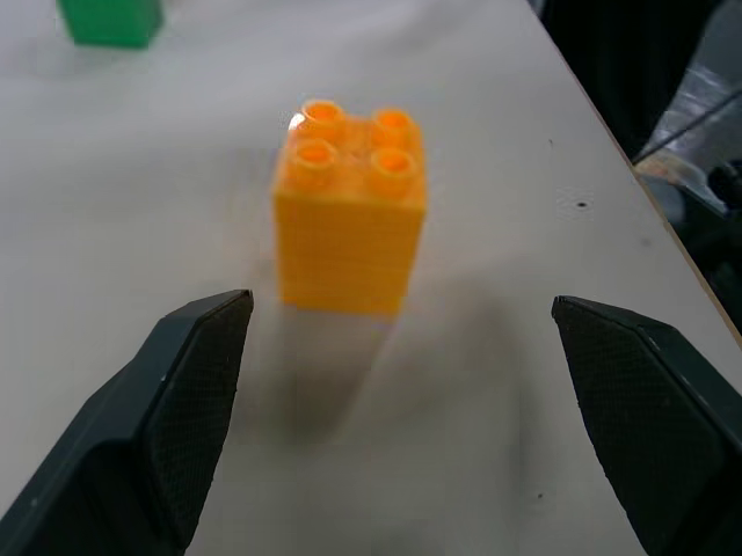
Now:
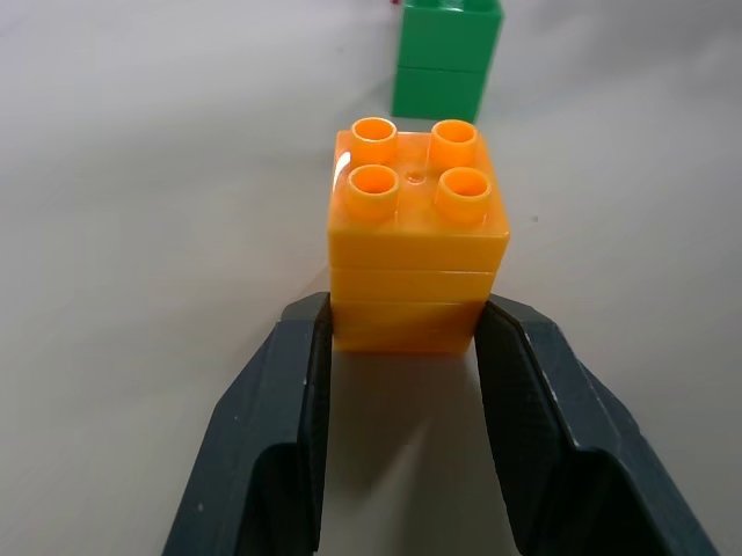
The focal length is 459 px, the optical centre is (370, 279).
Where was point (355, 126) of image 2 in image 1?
moved
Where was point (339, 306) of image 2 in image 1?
on the gripper
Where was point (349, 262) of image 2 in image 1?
moved
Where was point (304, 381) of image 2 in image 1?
on the gripper
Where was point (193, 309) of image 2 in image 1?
out of view
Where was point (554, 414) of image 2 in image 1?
on the gripper
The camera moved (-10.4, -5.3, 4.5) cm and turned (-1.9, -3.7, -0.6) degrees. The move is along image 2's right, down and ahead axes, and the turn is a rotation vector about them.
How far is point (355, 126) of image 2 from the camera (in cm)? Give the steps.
Same point in image 1: it moved, so can't triangulate
Depth by eye: about 9.5 cm
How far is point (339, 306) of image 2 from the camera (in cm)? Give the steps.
Same point in image 1: it moves with the camera, so can't triangulate
Depth by eye: about 9.7 cm
